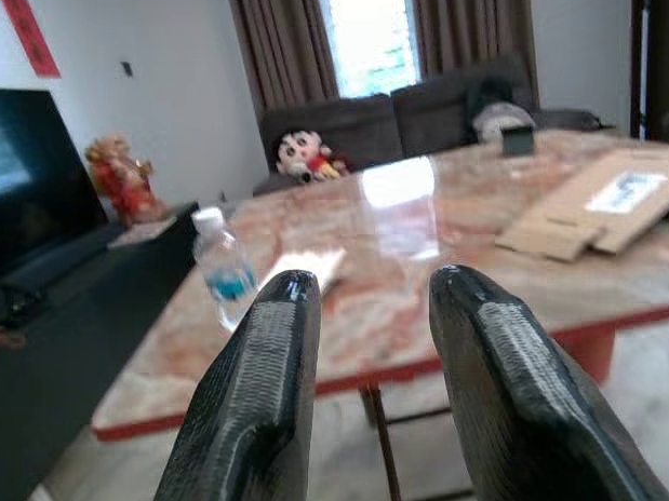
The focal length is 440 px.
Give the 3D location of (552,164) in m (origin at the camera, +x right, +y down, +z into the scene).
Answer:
(0.414, -0.163, 0.820)

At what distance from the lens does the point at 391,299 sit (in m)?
0.465

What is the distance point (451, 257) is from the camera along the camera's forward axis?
529 mm

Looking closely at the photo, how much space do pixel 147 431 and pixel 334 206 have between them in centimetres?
59.7

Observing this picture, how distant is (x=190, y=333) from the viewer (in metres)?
0.499

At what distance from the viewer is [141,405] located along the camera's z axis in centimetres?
39.2

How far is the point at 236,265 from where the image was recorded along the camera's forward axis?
17.77 inches

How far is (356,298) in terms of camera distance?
0.487m

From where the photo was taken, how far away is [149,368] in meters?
0.446

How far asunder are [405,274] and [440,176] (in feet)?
1.526

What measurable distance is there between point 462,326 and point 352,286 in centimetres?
44.3

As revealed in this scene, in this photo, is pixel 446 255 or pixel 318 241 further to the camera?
pixel 318 241

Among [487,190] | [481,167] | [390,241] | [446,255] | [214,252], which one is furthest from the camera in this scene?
[481,167]

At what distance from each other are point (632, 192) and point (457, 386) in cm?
55.2

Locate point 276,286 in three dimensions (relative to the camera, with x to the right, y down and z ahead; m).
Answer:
(-0.011, 0.007, 0.082)

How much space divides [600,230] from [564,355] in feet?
1.575

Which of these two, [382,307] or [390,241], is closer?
[382,307]

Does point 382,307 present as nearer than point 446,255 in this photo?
Yes

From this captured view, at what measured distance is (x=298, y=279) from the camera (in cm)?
8.6

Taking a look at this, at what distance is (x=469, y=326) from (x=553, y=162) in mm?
871

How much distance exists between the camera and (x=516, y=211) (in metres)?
0.623

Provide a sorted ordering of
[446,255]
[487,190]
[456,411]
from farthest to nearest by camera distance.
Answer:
1. [487,190]
2. [446,255]
3. [456,411]

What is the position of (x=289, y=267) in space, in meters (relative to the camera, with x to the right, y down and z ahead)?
(-0.056, 0.021, 0.548)
